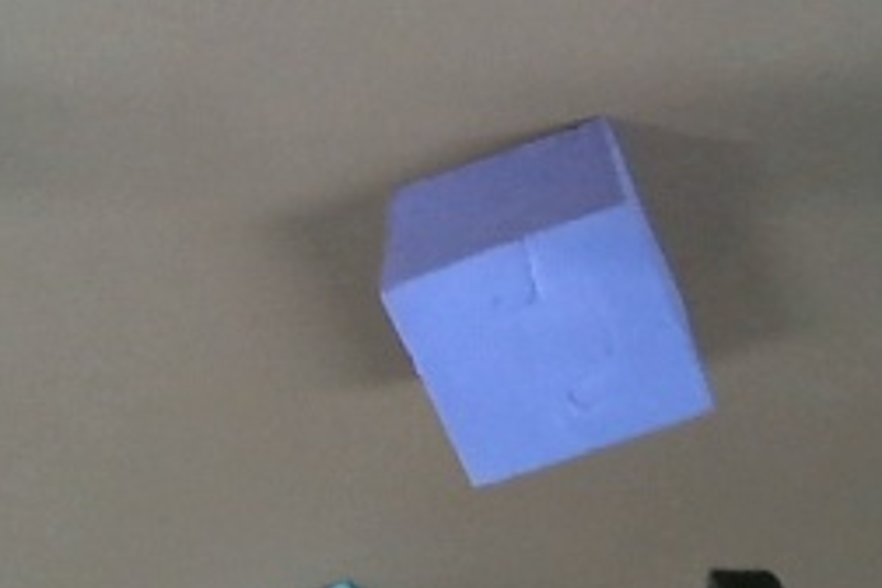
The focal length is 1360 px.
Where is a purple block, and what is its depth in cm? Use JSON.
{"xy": [533, 302], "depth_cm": 30.8}
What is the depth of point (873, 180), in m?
0.360
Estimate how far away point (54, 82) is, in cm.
36.5
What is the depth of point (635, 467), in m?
0.395
